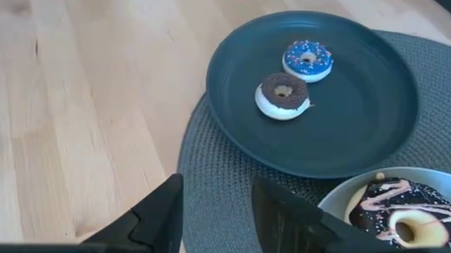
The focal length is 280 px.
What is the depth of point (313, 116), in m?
0.276
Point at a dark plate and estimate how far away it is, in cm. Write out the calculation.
Location: (368, 127)
Endpoints: (208, 76), (416, 113)
Apparent span = √((416 − 208)² + (113 − 76)²) = 211 px
Real span ≈ 19.3 cm
Distance from the camera = focal length × real span ÷ apparent span = 280 × 19.3 ÷ 211 = 25.6 cm
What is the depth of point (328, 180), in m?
0.253
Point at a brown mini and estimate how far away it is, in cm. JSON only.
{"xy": [283, 93], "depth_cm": 27.3}
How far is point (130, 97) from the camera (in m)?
0.314
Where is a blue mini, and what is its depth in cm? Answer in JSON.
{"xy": [308, 60], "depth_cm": 29.0}
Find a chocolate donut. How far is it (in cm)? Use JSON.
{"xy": [394, 219], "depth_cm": 20.4}
